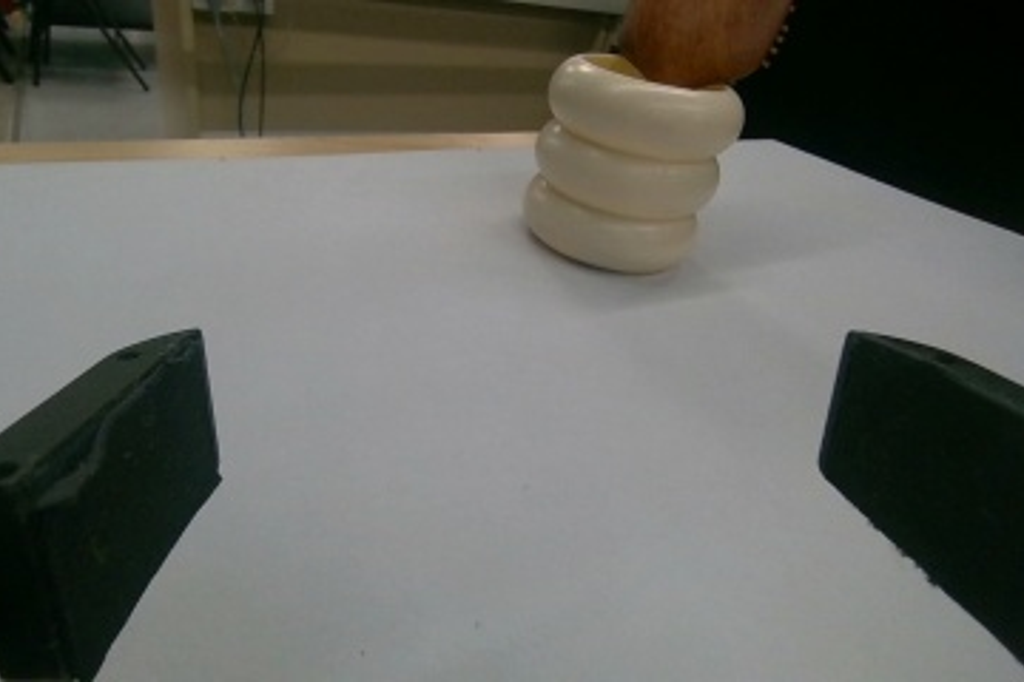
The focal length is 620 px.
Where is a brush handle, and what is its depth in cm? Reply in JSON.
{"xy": [698, 44], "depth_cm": 31.3}
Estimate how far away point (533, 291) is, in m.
0.321
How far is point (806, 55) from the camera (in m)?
0.889
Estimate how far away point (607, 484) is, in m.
0.214
